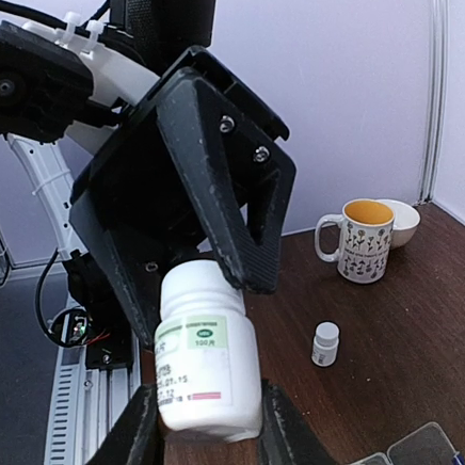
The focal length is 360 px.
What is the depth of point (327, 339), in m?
0.41
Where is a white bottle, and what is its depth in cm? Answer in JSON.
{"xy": [205, 363], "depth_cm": 8.1}
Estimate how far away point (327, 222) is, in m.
0.57
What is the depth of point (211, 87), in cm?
13.4
